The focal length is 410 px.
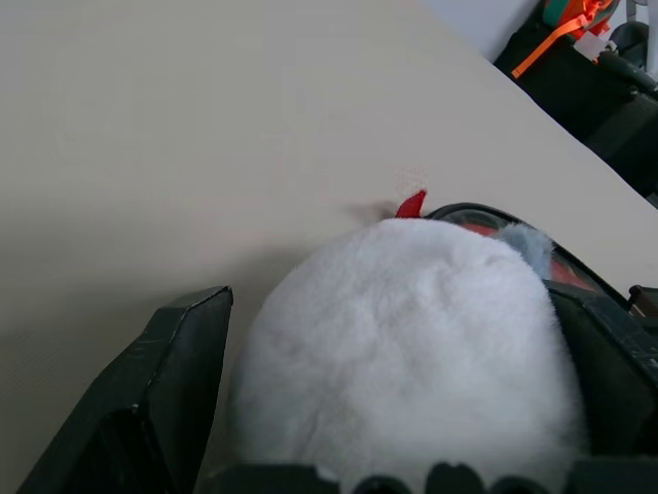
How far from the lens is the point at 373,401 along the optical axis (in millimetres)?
64

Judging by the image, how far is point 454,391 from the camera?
0.217 feet

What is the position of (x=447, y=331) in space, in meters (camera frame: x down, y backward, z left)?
(0.014, -0.071, -0.021)

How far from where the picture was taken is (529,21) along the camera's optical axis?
3.375ft

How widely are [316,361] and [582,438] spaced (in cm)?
4.9

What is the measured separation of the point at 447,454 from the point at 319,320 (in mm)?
30

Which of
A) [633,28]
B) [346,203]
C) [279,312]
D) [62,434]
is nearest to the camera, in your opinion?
[62,434]

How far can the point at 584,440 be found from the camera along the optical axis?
0.070 metres

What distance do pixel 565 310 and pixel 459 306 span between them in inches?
0.99

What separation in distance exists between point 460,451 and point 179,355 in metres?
0.049

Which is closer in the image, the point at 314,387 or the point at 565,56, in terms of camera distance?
the point at 314,387

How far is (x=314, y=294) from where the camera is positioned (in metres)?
0.079

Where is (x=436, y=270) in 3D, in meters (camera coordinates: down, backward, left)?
(0.003, -0.079, -0.021)

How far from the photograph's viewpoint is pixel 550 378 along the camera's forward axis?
7.3cm

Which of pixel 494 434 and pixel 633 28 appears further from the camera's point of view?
pixel 633 28

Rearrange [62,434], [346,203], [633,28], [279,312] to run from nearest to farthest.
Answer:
[62,434] → [279,312] → [346,203] → [633,28]

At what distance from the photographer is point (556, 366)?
74mm

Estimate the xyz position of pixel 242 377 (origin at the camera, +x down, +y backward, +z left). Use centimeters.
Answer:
(2.4, -7.6, 1.6)

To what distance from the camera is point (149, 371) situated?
64 millimetres

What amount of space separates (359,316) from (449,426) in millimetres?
23

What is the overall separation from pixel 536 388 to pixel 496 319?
1.3cm

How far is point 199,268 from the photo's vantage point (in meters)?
0.129
